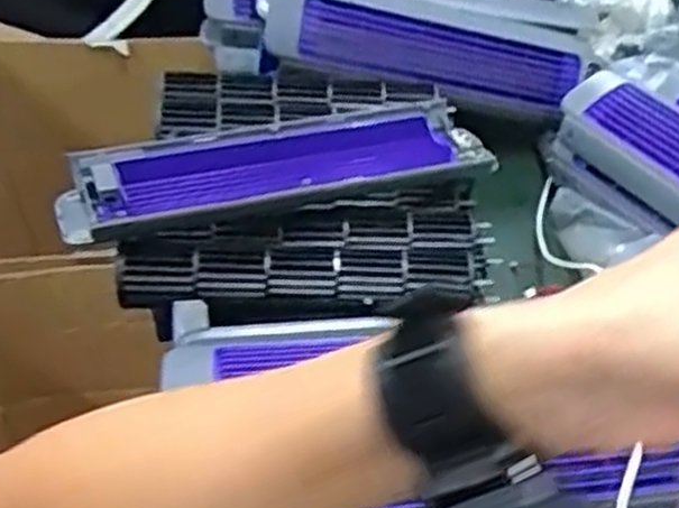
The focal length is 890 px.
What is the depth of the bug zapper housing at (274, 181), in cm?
59.2
